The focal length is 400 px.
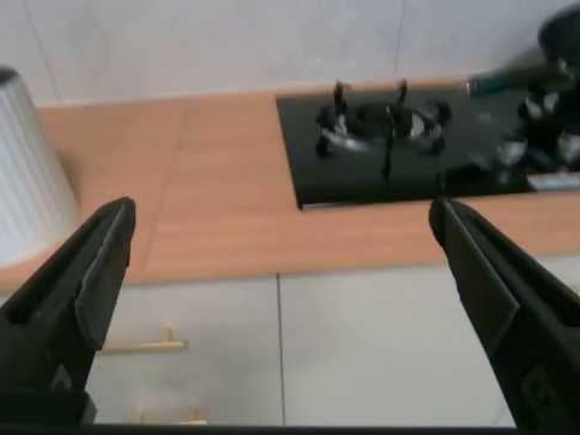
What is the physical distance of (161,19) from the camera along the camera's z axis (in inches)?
30.98

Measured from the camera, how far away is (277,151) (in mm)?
648

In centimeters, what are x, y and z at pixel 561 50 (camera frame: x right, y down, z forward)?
(51.0, -31.6, 78.1)

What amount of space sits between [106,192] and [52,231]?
4.32 inches

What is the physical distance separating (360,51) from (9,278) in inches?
31.30

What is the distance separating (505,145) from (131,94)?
0.75 m

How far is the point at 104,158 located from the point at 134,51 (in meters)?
0.31

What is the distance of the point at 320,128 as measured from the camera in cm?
70.0

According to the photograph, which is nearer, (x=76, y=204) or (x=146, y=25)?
(x=76, y=204)

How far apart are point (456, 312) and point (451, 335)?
5.8 centimetres

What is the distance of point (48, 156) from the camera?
450 millimetres

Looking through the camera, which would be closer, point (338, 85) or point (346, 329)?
point (346, 329)

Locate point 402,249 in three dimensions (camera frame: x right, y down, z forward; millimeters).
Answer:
(129, 37, 464)

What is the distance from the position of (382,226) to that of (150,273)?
0.28 m

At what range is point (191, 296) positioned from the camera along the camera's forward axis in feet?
1.51

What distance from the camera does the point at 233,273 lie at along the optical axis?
1.422ft

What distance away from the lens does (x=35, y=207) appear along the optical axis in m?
0.44

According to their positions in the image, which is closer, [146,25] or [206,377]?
[206,377]

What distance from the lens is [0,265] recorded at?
0.43 metres

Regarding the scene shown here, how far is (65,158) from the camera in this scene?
64.1 centimetres

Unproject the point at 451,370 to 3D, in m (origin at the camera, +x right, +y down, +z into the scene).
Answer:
(0.262, 0.250, 0.664)
